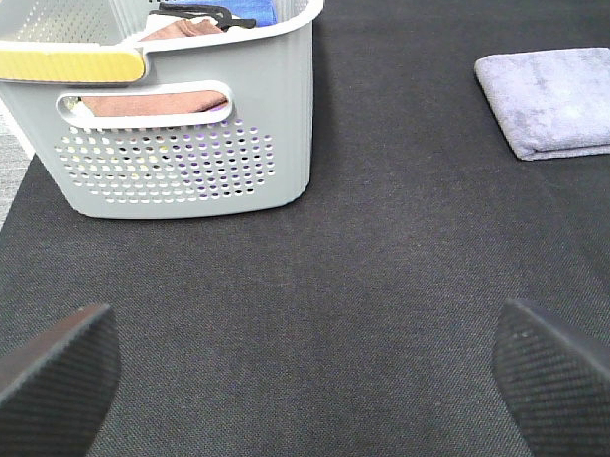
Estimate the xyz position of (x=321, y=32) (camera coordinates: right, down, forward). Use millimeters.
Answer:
(22, -253, 623)

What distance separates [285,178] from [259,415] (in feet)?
0.614

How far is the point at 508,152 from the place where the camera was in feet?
1.603

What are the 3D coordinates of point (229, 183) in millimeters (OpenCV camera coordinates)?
(-63, -38, 410)

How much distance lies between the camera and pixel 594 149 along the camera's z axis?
47.9 cm

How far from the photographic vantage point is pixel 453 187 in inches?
18.14

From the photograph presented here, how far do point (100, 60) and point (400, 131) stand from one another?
309 millimetres

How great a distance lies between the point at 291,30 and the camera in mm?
303

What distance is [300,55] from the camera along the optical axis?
1.077 feet

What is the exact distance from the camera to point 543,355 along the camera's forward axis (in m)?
0.096

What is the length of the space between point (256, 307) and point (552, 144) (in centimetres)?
32.0

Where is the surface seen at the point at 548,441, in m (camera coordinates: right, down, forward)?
(0.046, 0.040, 0.095)

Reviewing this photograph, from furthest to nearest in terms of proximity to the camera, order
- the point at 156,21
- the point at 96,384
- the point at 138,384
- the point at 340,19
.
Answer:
the point at 340,19 > the point at 156,21 > the point at 138,384 > the point at 96,384

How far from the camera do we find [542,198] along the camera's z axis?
1.475 ft

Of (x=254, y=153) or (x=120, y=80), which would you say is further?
(x=254, y=153)

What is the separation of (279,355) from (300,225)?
121 mm

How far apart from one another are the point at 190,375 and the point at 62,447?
0.282m

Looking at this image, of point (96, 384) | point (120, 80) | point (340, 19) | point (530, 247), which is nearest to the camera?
point (96, 384)

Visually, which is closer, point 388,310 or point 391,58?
point 388,310

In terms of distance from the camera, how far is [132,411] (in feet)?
1.138

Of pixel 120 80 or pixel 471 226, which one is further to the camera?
pixel 471 226

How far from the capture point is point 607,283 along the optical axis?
0.395 meters

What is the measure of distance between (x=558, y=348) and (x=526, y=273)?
0.340 meters
